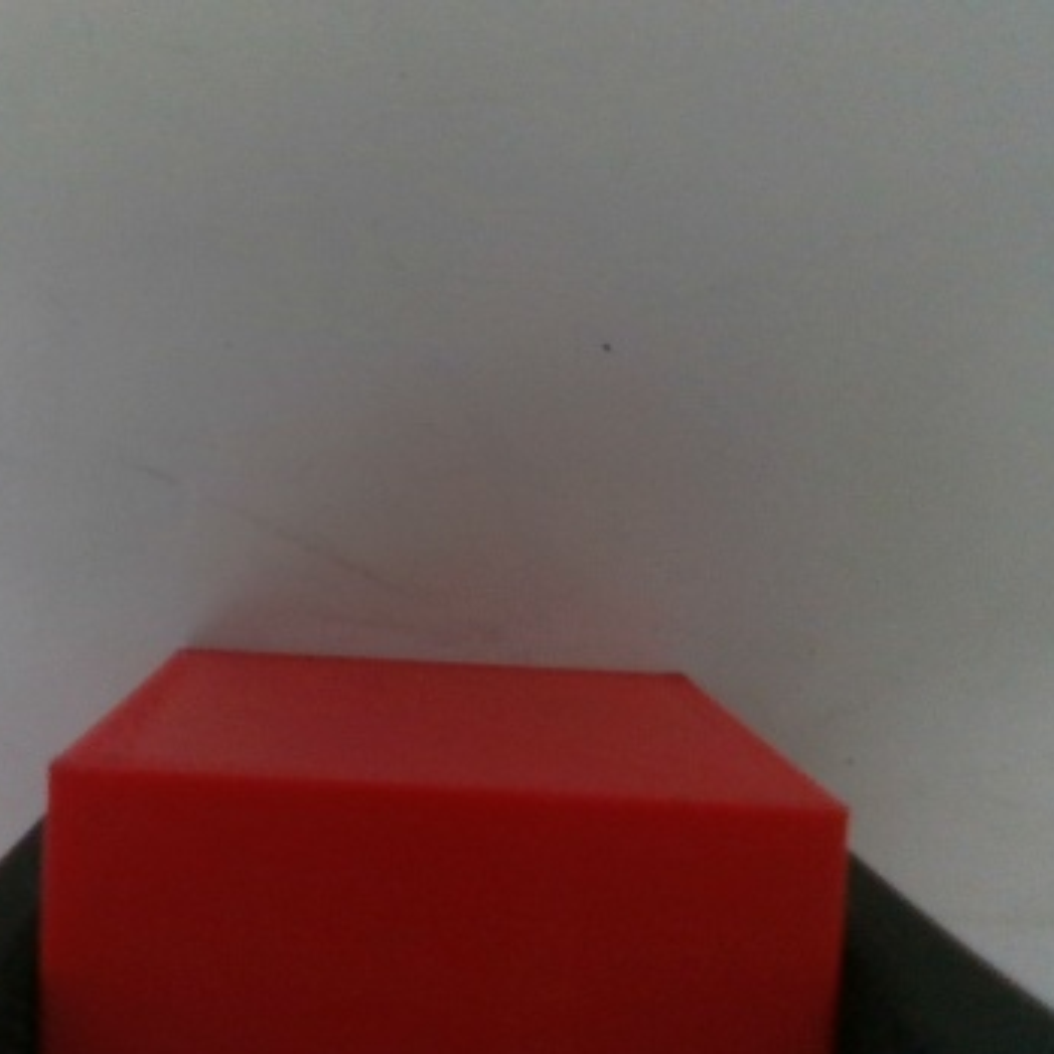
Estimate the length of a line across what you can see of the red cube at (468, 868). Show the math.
True span: about 5.3 cm
Opposite edges: (43, 868), (847, 868)
Apparent span = 847 - 43 = 804 px
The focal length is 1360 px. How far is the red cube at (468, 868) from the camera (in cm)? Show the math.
Distance = focal length * true span / apparent span = 1360 * 5.3 / 804 = 9.0 cm
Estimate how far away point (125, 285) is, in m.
0.136
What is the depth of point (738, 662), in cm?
13.8
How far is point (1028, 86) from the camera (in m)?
0.131
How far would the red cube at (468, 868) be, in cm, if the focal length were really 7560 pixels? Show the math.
Distance = focal length * true span / apparent span = 7560 * 5.3 / 804 = 49.8 cm
